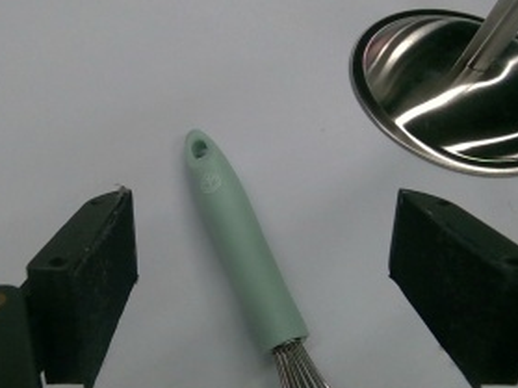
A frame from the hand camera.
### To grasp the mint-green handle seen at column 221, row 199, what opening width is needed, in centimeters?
2.3cm.

